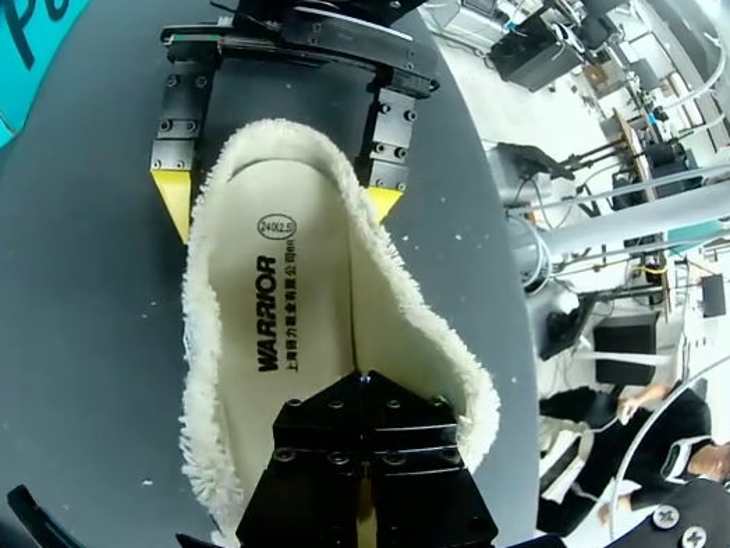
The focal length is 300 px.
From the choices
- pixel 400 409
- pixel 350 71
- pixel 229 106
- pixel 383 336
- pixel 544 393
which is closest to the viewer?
pixel 400 409

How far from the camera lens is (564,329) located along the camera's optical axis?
0.834m

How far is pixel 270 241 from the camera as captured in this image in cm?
11.9

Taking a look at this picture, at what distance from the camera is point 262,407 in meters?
0.105

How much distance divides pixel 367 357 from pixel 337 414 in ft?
0.123

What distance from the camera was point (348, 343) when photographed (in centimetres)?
12.0

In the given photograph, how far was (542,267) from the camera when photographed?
90.6 centimetres

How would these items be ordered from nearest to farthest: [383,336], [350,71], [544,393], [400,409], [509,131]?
1. [400,409]
2. [383,336]
3. [350,71]
4. [544,393]
5. [509,131]

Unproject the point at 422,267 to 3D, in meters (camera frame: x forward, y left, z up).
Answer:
(0.191, -0.038, 0.005)

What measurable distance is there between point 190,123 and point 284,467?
5.05 inches

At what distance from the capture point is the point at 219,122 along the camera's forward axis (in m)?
0.145

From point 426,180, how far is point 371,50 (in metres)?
0.114

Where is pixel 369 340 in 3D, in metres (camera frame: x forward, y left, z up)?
(0.111, -0.002, -0.026)

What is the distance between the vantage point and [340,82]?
18.5 cm

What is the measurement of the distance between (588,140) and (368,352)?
366.4 centimetres

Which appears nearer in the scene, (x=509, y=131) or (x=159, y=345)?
(x=159, y=345)

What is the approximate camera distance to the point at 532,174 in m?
0.884

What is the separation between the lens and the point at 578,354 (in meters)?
1.510

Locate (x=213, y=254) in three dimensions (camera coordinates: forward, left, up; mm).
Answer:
(109, 61, 8)

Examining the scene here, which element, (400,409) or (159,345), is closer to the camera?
(400,409)

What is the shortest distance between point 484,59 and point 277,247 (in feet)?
7.496

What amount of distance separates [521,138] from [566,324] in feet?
4.429
